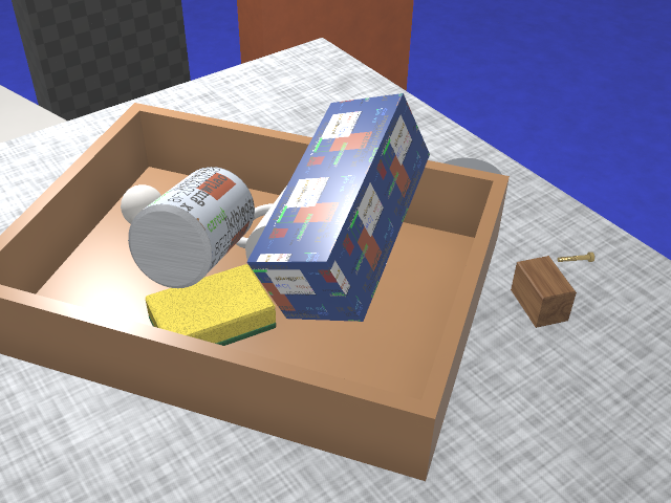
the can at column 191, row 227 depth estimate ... 64 cm.
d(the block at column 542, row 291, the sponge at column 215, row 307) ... 28 cm.
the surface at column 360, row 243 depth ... 62 cm.
